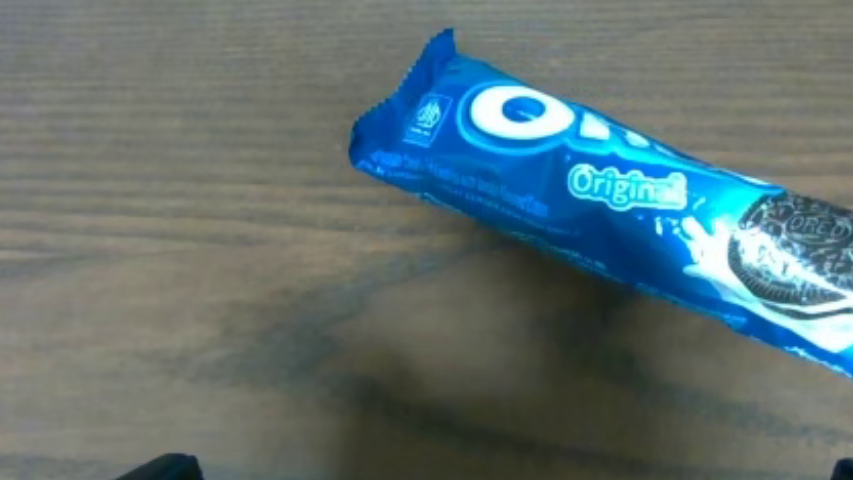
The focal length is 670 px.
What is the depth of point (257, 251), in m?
0.216
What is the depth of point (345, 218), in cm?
22.0
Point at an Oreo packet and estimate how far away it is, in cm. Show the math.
Pixel: (841, 288)
Edges: (668, 298), (722, 171)
Size in pixels = √((722 − 668)² + (298 − 171)²) = 138 px
Actual size ≈ 3.7 cm
Distance = focal length × actual size ÷ size in pixels = 670 × 3.7 ÷ 138 = 18.0 cm
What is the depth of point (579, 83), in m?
0.239
